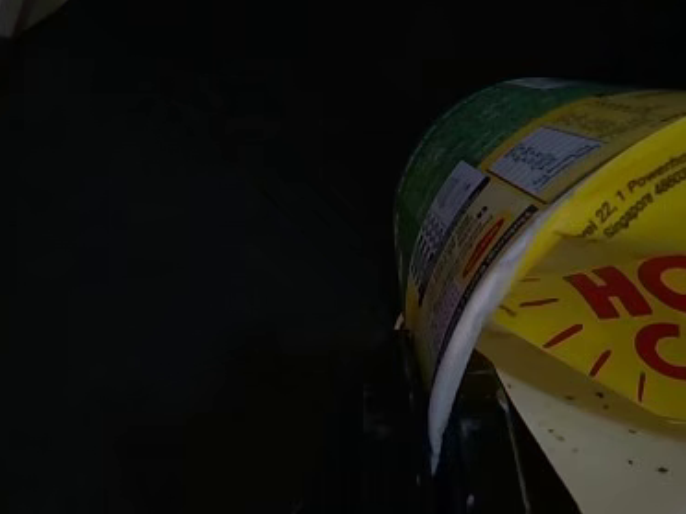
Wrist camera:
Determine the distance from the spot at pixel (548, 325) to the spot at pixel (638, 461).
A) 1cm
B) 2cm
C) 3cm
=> C) 3cm
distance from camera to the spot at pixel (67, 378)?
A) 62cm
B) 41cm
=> A) 62cm
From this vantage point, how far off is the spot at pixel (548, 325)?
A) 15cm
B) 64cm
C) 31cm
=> A) 15cm
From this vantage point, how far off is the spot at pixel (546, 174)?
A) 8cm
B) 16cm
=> A) 8cm
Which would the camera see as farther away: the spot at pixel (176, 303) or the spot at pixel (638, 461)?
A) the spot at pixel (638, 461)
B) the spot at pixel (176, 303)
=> B) the spot at pixel (176, 303)
